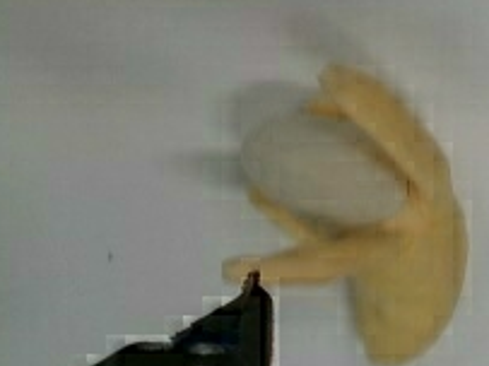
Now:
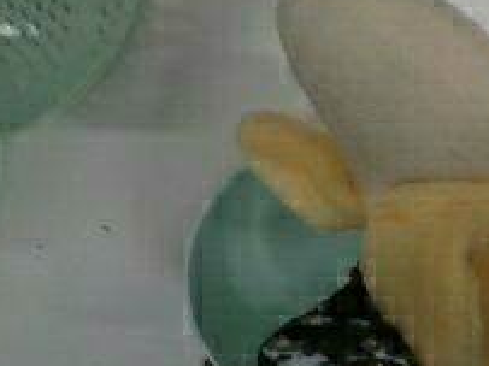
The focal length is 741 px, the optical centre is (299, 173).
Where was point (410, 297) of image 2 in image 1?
moved
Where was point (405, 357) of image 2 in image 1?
on the gripper
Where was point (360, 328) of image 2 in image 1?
on the gripper
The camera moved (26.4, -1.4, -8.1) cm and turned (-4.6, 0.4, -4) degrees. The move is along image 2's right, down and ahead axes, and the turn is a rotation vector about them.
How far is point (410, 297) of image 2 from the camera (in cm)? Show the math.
In image 1: it moved, so can't triangulate
Estimated depth ~ 14.6 cm
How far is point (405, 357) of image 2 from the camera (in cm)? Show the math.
In image 1: it moves with the camera, so can't triangulate
Estimated depth ~ 12.2 cm
